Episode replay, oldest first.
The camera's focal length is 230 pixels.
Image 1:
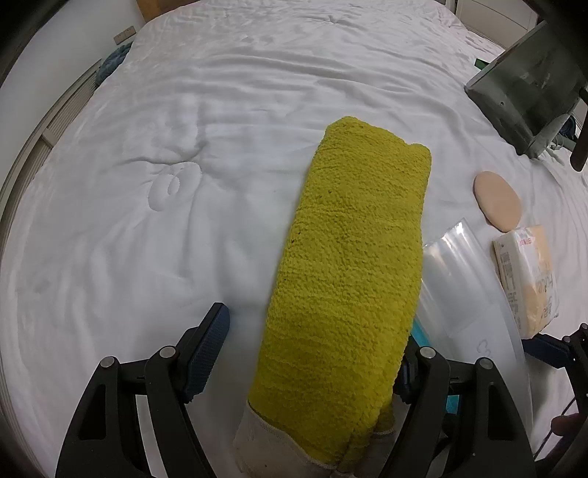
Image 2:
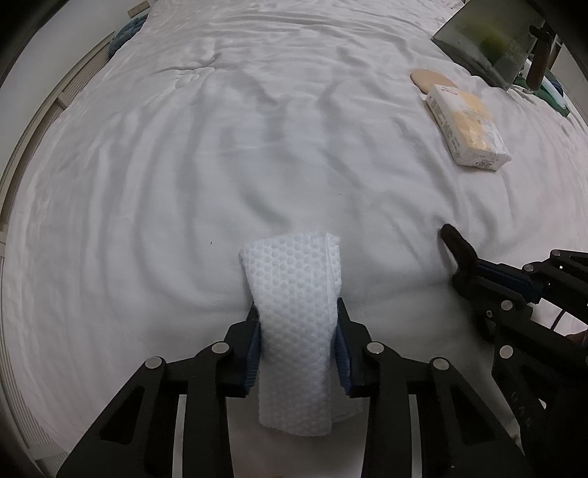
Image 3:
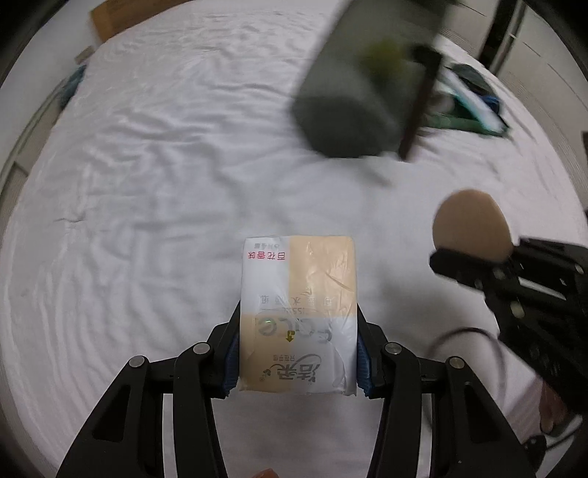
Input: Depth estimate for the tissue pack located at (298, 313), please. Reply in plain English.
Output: The depth of the tissue pack located at (298, 313) is 9.0 cm.
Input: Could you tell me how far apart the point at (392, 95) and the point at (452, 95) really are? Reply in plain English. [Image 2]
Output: distance from the point at (392, 95) to the point at (452, 95) is roughly 5.8 cm
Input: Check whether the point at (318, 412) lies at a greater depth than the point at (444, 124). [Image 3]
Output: no
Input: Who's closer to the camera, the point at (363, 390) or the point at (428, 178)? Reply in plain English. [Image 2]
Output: In the depth comparison of the point at (363, 390) and the point at (428, 178), the closer one is the point at (363, 390).
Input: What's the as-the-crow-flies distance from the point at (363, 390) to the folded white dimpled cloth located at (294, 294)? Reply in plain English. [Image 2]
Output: Measured point to point, the point at (363, 390) and the folded white dimpled cloth located at (294, 294) are 5.1 cm apart.
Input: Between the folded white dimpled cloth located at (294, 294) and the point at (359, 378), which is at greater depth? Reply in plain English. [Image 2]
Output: Of the two, the folded white dimpled cloth located at (294, 294) and the point at (359, 378), the farther is the folded white dimpled cloth located at (294, 294).
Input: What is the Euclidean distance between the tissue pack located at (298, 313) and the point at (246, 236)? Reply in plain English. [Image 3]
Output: distance from the tissue pack located at (298, 313) to the point at (246, 236) is roughly 12.3 cm
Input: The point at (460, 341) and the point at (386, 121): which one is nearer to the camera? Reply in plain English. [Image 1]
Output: Looking at the point at (460, 341) and the point at (386, 121), the camera sits closer to the point at (460, 341).
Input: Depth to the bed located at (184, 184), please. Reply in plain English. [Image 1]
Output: The bed located at (184, 184) sits 13.2 cm from the camera.
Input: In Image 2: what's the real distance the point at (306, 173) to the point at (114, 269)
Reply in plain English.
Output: The Euclidean distance from the point at (306, 173) to the point at (114, 269) measures 13.7 cm.
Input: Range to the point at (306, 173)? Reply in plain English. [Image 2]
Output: The range from the camera to the point at (306, 173) is 12.3 cm.
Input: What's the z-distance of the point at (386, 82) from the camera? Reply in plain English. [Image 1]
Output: The z-distance from the camera to the point at (386, 82) is 16.0 cm.
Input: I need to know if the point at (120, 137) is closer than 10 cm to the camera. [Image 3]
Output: no
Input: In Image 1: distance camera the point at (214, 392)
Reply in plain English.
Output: From where the picture was taken, the point at (214, 392) is about 9.2 cm away.
